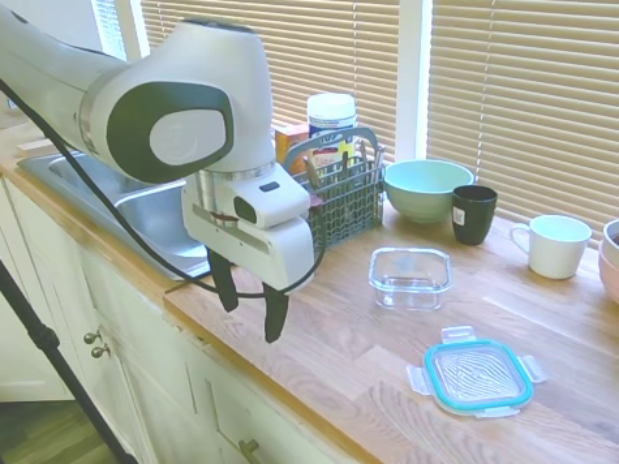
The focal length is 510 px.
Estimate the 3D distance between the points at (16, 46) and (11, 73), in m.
0.02
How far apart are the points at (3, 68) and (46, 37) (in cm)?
4.8
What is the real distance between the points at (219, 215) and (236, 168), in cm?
6.7
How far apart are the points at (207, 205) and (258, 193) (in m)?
0.06
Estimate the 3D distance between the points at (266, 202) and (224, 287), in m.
0.19
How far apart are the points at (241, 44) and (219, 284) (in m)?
0.30
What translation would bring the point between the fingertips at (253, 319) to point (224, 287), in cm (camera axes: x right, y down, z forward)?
-3.6, -4.1, -0.2
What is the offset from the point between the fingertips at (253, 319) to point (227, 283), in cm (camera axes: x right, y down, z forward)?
-3.3, -4.6, -0.1
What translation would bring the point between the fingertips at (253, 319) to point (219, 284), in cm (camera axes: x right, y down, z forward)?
-4.3, -4.5, 0.0
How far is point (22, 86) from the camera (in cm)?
42.6
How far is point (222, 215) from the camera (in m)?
0.54
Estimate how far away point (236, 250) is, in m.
0.57
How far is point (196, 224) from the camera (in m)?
0.61
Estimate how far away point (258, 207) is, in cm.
48.5
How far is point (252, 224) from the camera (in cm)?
50.7
